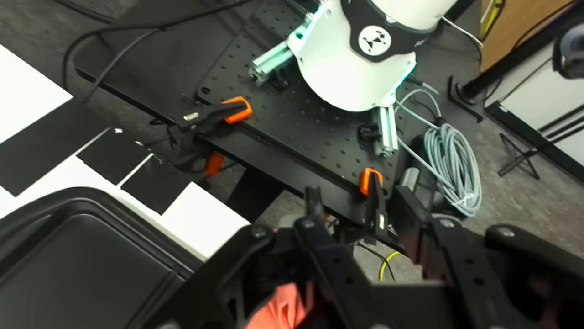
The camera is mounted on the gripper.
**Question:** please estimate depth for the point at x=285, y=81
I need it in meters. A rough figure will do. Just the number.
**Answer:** 0.49

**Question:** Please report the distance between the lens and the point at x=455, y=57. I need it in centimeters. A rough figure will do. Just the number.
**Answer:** 74

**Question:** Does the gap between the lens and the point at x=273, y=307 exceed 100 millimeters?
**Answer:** Yes.

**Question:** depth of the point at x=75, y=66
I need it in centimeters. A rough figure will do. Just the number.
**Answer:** 40

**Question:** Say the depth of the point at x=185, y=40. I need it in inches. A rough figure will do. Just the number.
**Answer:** 18

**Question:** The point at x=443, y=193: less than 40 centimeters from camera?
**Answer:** No.

